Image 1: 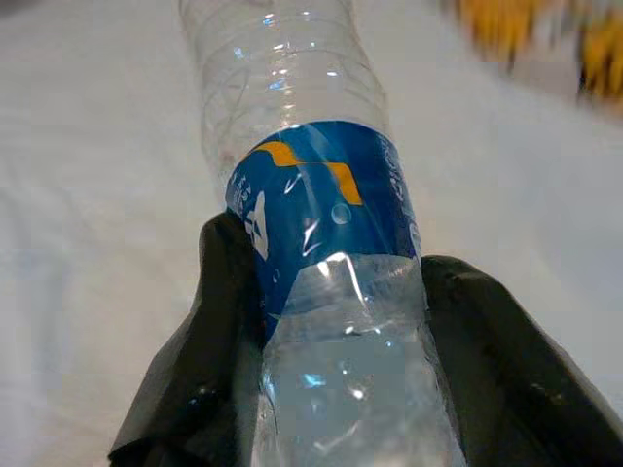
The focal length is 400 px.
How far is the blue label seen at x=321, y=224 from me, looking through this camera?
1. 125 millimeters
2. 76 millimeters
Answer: 2. 76 millimeters
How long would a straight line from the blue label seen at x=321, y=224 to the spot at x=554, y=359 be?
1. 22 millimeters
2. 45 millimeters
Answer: 2. 45 millimeters
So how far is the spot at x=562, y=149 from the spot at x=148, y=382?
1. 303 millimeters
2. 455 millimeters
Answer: 1. 303 millimeters
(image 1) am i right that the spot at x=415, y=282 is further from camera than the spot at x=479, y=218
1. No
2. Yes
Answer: 1. No
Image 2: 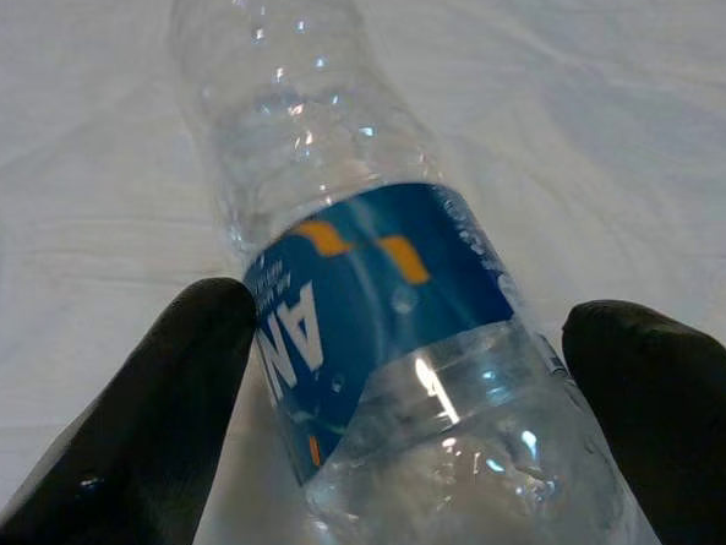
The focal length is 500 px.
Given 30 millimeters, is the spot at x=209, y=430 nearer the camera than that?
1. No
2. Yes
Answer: 1. No
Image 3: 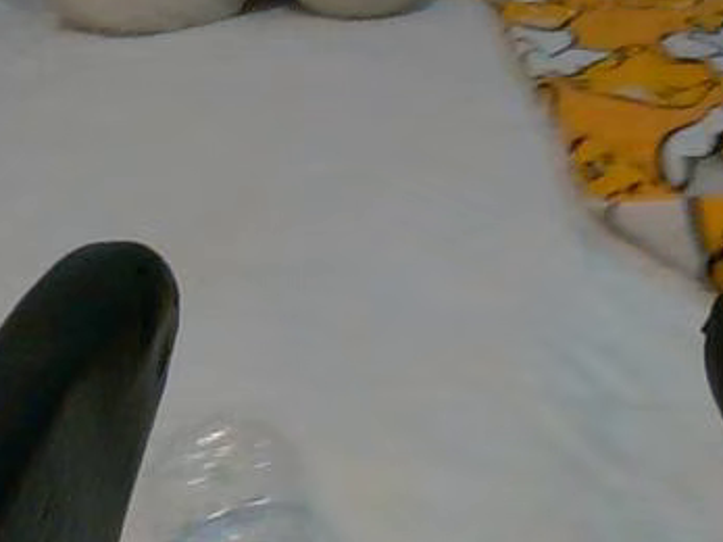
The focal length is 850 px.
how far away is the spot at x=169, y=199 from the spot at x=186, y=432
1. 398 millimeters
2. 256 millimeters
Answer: 2. 256 millimeters
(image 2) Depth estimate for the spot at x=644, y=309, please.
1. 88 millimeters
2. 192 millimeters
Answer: 1. 88 millimeters
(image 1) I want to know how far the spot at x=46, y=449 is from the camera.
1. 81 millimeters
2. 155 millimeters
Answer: 2. 155 millimeters
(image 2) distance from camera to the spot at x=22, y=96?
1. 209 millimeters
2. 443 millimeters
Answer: 1. 209 millimeters
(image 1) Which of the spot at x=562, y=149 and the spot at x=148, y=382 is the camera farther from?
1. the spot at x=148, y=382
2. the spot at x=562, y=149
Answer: 2. the spot at x=562, y=149
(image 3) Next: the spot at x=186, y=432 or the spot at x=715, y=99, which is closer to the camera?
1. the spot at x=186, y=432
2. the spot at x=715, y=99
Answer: 1. the spot at x=186, y=432
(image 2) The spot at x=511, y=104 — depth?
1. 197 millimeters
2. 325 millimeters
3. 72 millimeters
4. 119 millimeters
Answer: 1. 197 millimeters
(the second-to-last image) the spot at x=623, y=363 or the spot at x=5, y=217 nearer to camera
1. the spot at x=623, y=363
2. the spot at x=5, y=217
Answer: 1. the spot at x=623, y=363
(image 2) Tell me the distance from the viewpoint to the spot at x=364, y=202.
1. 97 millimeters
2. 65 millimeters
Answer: 1. 97 millimeters
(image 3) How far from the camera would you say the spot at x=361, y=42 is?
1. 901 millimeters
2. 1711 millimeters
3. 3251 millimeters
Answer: 1. 901 millimeters
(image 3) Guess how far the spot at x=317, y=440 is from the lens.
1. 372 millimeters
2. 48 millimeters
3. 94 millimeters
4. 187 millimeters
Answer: 1. 372 millimeters
